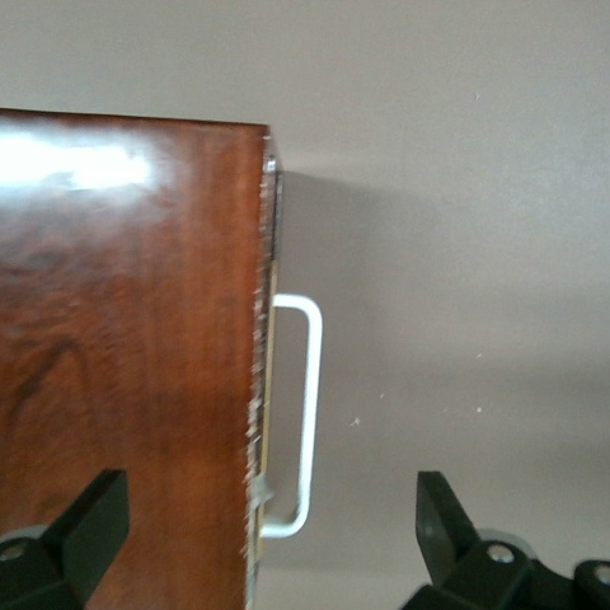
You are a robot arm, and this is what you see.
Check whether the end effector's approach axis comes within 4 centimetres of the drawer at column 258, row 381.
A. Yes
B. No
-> A. Yes
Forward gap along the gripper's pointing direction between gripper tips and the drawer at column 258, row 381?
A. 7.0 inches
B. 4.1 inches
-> B. 4.1 inches
